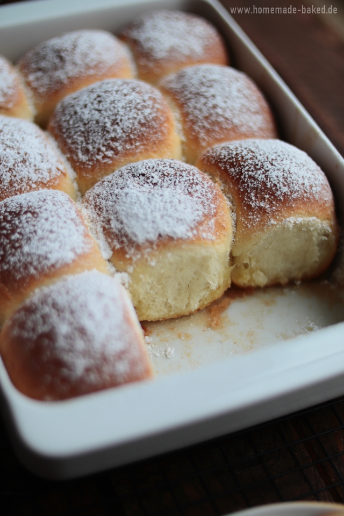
lens-to-torn bread roll at (164, 235) distance = 341 mm
range to the point at (181, 362) = 356 mm
real distance the point at (250, 198) to the torn bread roll at (164, 235) = 56 mm
the point at (250, 198) distance from lens = 368 mm
viewer distance to the point at (1, 171) = 373 mm
